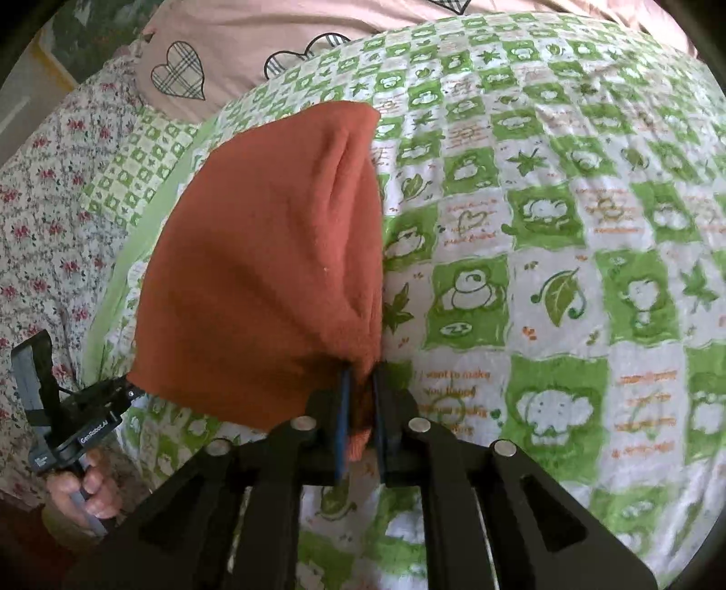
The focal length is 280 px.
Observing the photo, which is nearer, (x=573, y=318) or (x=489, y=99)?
(x=573, y=318)

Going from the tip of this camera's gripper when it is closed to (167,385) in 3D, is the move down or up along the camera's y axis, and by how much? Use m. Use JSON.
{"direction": "down", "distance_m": 0.026}

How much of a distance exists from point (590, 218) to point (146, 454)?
0.358 metres

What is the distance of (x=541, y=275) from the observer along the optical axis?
0.311ft

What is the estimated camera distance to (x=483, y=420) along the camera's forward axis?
0.266ft

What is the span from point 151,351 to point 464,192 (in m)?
0.248

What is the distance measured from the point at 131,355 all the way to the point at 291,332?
0.933 feet

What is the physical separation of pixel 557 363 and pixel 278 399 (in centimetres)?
11.6

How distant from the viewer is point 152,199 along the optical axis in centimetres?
50.2

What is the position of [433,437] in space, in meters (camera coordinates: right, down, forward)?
(0.021, 0.039, 0.070)

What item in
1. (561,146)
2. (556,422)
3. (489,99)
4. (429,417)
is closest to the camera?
(556,422)

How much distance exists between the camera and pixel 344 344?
110 mm

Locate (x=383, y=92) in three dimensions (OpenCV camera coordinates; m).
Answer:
(0.026, -0.227, 0.243)

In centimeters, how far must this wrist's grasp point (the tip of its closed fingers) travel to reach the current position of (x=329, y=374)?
2.2

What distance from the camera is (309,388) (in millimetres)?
115

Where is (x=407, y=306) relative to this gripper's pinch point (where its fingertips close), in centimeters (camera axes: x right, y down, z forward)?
(2.1, -3.3, 0.0)

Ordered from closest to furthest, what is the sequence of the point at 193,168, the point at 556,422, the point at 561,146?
the point at 556,422, the point at 561,146, the point at 193,168

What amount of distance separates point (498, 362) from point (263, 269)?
0.364ft

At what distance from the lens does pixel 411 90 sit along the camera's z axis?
0.227 m

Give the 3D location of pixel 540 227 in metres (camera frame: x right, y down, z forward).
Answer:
(0.083, -0.033, 0.105)

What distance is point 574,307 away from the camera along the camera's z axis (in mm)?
80

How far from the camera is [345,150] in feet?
0.562

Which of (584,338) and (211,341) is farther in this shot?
(211,341)

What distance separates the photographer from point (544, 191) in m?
0.112

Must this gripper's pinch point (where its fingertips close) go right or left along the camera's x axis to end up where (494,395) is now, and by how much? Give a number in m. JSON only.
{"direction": "right", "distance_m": 0.045}

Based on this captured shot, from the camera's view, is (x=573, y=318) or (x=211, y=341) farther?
(x=211, y=341)

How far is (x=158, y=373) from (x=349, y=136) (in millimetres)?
227
